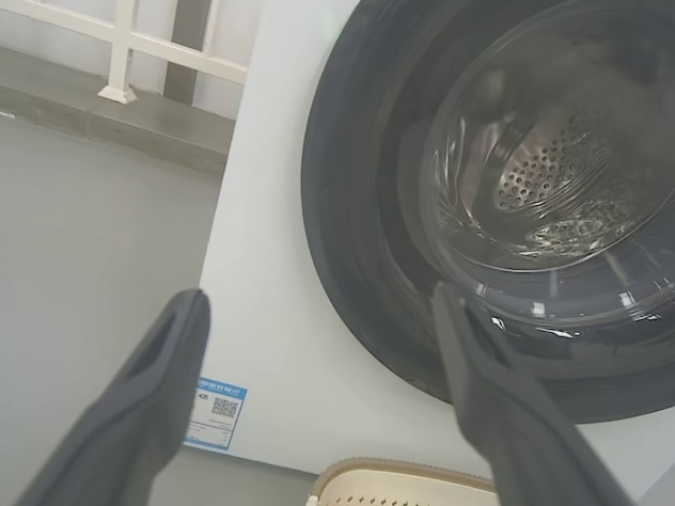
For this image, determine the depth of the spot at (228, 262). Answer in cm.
49 cm
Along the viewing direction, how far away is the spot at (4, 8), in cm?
118 cm
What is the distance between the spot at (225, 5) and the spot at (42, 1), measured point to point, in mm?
420 mm
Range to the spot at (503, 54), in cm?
41 cm
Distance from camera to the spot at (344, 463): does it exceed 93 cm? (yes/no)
no
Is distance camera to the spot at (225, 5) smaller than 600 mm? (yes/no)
no
